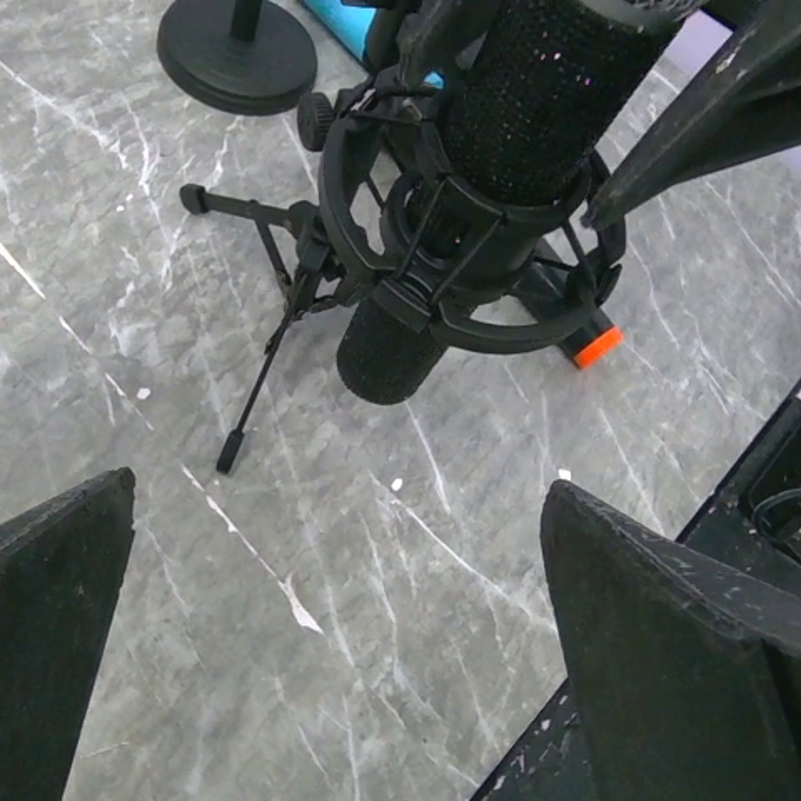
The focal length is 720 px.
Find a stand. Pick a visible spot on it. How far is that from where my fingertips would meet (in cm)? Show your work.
Where the fingertips would meet: at (335, 490), depth ≈ 14.9 cm
Stand: at (236, 50), depth ≈ 48.4 cm
Ahead = object depth − fingertip depth = 48.4 − 14.9 = 33.5 cm
Right of the fingertips ≈ -8.1 cm
Down from the fingertips ≈ -25.7 cm
Distance = √(ahead² + right² + down²) = √(33.5² + (-8.1)² + (-25.7)²) = 43.0 cm
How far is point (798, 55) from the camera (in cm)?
16.4
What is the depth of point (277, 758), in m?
0.319
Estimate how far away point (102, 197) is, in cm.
42.1
